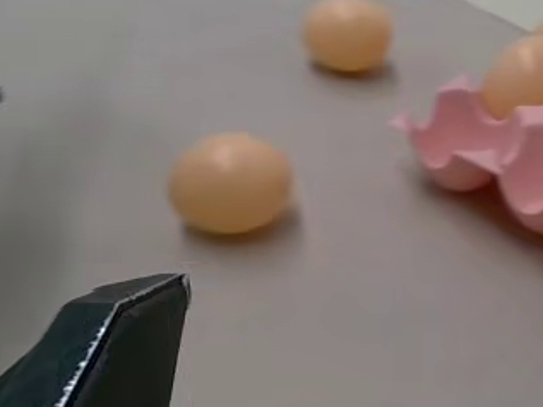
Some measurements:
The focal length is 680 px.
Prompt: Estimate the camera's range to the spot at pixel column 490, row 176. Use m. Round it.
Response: Around 0.28m

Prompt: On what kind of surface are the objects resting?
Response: They are resting on a plain, greyish flat surface.

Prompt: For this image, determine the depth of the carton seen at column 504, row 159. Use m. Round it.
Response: Around 0.28m

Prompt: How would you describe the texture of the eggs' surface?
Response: Smooth and slightly glossy

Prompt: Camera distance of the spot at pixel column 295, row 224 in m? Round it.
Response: Around 0.28m

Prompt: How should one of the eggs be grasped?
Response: It should be held gently with light, even pressure so that the shell does not crack.

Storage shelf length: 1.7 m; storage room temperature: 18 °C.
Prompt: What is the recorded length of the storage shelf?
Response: The recorded length of the storage shelf is 1.7 m.

